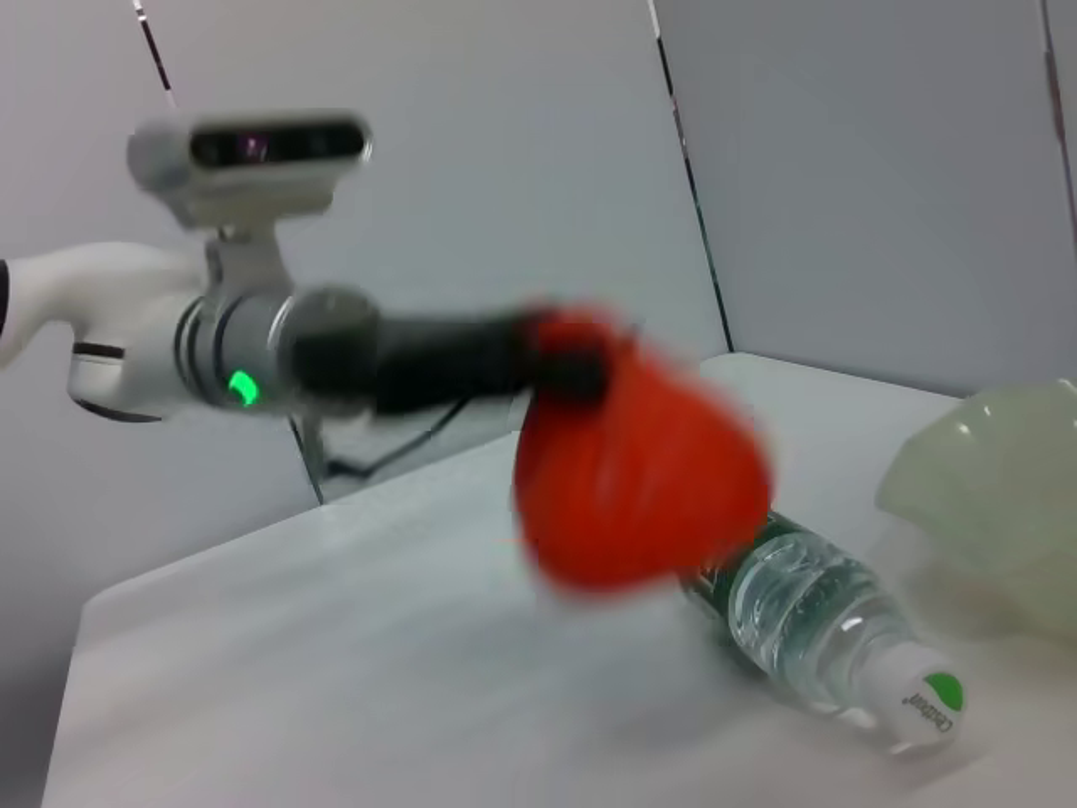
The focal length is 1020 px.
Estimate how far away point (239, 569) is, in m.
0.753
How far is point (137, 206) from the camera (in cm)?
76.5
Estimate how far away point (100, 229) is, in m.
0.759
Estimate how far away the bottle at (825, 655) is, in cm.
41.5
